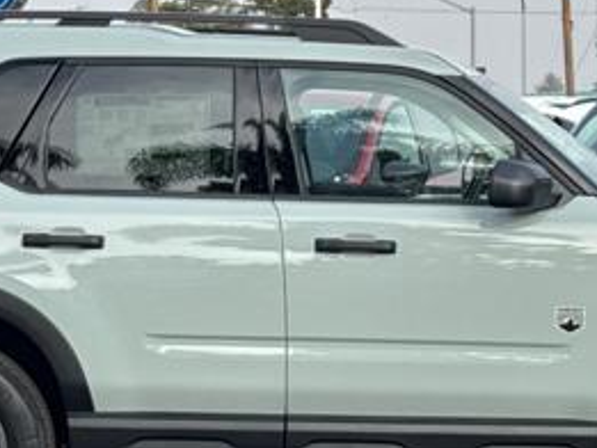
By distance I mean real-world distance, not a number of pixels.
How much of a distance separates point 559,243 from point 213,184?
127 centimetres

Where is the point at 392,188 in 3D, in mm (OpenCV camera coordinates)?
(342, -129, 6825)

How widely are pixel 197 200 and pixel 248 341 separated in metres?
0.55

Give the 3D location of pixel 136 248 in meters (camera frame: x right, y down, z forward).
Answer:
(-0.58, 0.09, 6.73)

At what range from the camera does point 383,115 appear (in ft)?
22.7

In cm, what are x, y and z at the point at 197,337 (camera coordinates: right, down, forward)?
(-36, 41, 675)

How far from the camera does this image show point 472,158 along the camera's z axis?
6.89 m

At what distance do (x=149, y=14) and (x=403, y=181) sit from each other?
1.24m

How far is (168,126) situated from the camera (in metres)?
6.93

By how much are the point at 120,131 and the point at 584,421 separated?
200 centimetres

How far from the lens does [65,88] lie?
22.8 feet

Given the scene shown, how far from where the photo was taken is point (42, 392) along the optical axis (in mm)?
7011

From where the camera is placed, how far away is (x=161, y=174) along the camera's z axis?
271 inches

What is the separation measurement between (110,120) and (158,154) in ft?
0.73

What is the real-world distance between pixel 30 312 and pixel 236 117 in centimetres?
103

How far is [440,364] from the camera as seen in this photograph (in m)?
6.69

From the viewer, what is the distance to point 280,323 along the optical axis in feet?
22.0

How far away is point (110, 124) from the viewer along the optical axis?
22.8 ft
